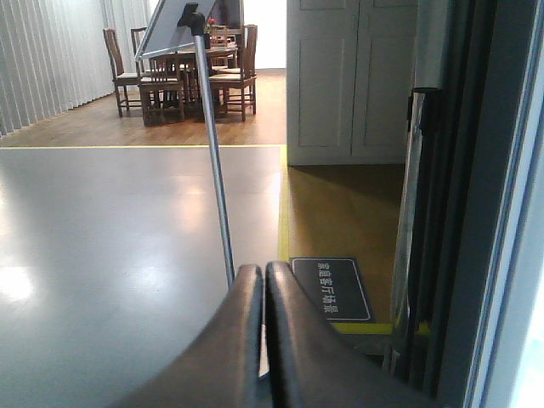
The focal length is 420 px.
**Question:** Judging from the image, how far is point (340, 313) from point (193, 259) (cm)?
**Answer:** 75 cm

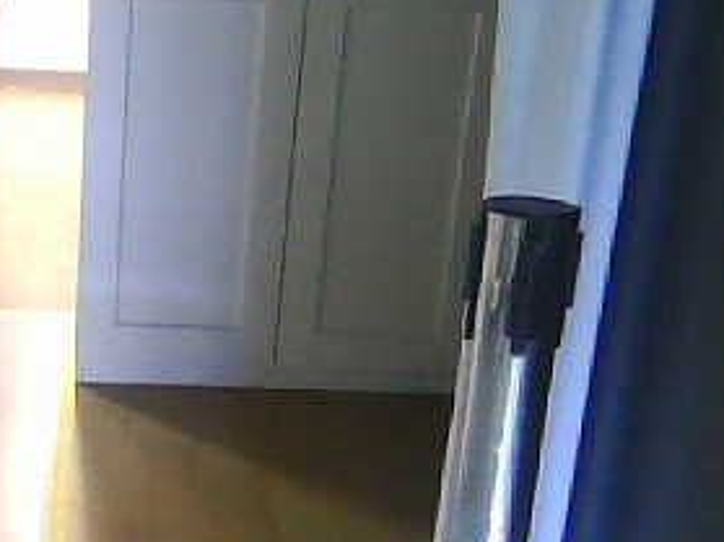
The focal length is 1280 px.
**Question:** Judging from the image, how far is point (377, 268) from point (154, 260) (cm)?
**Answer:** 53 cm

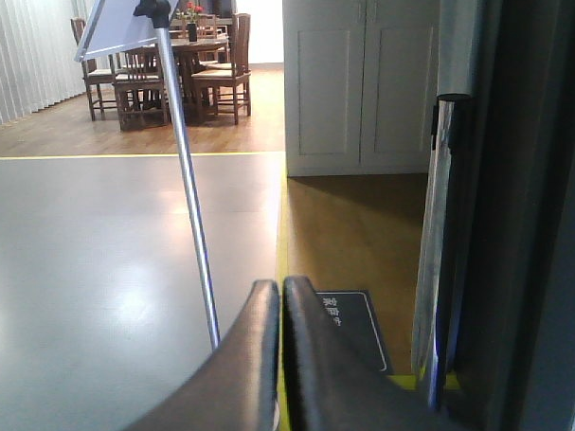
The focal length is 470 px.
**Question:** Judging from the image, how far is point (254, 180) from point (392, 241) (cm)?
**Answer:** 112 cm

